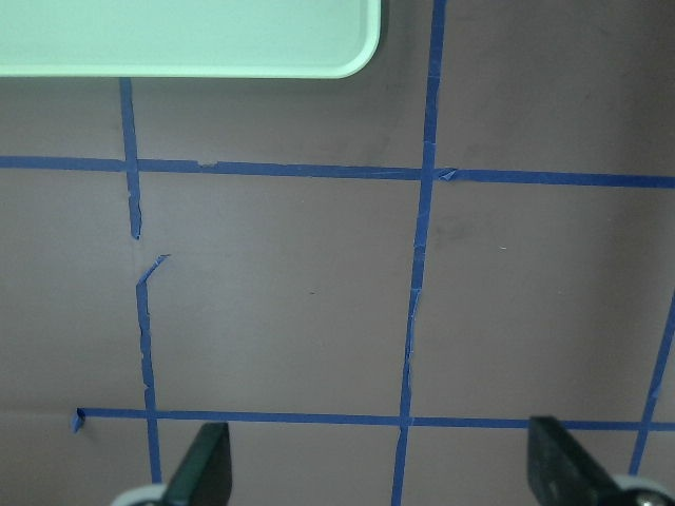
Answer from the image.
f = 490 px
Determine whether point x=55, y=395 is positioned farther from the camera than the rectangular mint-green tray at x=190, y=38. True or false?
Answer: true
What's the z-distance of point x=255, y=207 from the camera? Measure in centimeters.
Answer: 40.8cm
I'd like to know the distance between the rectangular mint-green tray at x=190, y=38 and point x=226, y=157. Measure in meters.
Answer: 0.091m
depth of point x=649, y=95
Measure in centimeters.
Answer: 38.5cm
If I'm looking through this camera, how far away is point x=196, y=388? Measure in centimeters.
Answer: 45.7cm
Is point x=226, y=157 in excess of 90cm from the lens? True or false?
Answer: false
